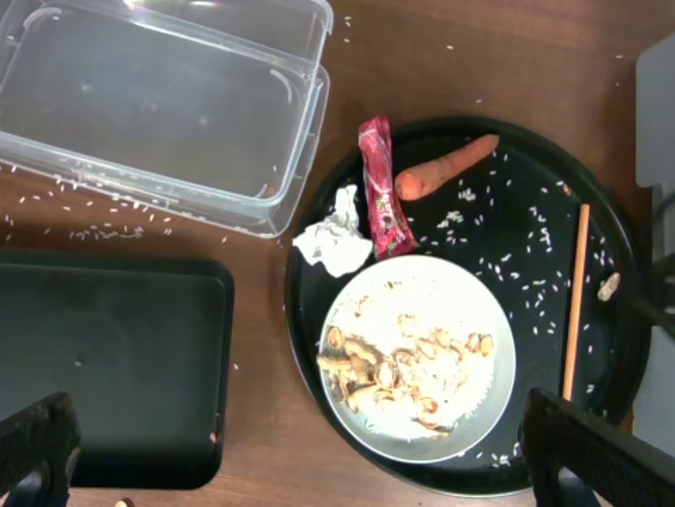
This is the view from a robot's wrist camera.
Operator: What distance is there between the surface at [106, 182] and the surface at [37, 123]?
Robot: ~9.7 cm
Operator: How far away from the viewer does the surface at [106, 182] sit?
Robot: Close to 40.3 cm.
Operator: Can you see whether the surface at [553, 247] or the surface at [37, 123] is farther from the camera?
Robot: Looks like the surface at [553, 247].
Operator: Relative to the camera, is the surface at [609, 190] nearer than the surface at [494, 458]? Write 1 for yes and 0 for no.
Robot: 0
